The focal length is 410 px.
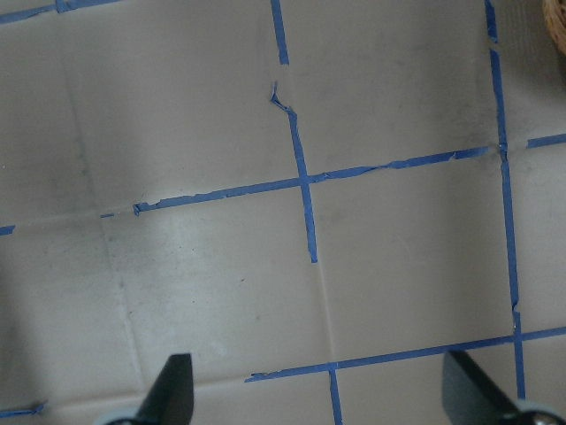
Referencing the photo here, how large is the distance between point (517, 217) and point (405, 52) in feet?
0.777

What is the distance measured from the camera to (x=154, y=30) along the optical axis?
18.17 inches

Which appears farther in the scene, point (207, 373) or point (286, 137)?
point (207, 373)

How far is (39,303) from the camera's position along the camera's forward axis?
1.681 feet

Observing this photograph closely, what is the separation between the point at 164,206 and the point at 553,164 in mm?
465

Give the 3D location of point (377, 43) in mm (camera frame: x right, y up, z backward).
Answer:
(100, 187, -461)

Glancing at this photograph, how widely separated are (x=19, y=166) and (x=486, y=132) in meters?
0.554

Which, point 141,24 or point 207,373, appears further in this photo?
point 207,373

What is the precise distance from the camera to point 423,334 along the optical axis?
1.683 ft

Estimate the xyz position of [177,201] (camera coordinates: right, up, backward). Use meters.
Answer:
(-0.133, 0.010, -0.491)

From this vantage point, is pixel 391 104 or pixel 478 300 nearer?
pixel 391 104

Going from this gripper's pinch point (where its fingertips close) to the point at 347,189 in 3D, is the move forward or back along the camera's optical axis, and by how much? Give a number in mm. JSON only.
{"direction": "forward", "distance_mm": 327}

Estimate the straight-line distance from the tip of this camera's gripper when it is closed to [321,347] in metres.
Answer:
0.376

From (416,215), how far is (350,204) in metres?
0.080

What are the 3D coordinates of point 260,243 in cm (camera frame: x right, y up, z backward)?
(-3.4, -4.2, -49.8)

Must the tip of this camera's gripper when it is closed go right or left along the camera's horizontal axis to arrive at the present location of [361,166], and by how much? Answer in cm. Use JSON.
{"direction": "right", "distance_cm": 7.5}

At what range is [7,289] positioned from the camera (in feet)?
1.674

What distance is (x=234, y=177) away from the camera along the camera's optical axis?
1.594 feet

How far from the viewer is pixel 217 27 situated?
1.510 ft

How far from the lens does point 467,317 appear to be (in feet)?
1.670

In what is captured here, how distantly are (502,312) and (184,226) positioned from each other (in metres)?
0.408

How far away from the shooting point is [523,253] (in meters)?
0.496

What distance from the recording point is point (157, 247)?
19.68 inches

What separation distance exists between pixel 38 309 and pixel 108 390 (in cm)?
13.6

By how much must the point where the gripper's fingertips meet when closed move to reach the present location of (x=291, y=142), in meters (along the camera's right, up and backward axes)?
(-0.007, 0.138, -0.320)
